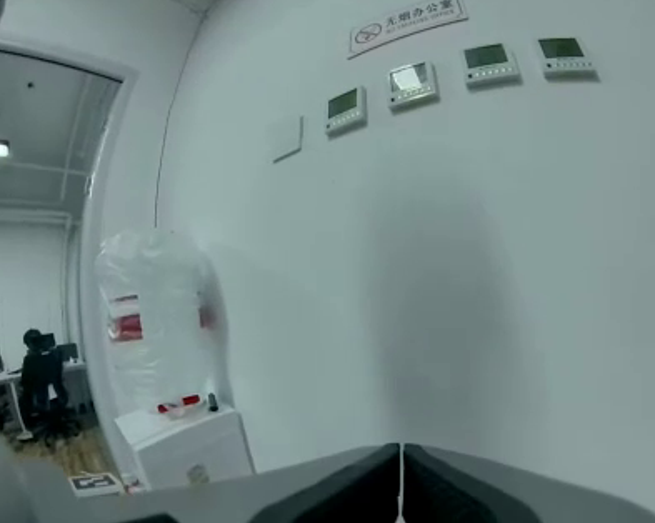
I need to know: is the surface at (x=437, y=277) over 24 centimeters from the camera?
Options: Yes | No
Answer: Yes
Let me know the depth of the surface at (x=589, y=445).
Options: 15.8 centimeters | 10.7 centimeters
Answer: 15.8 centimeters
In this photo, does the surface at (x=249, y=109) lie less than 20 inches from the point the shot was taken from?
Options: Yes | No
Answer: No
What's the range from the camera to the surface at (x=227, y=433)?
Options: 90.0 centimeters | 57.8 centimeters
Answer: 57.8 centimeters
